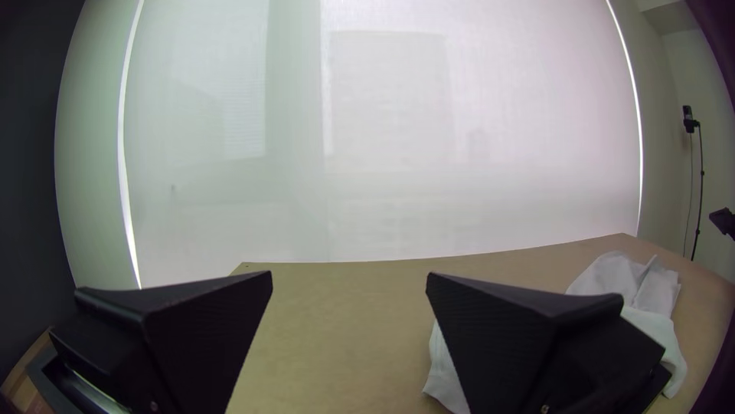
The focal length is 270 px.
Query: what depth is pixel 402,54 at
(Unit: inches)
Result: That's 20.5 in.
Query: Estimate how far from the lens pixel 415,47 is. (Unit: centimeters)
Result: Estimated at 51.8 cm.
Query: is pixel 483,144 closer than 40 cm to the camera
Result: No.
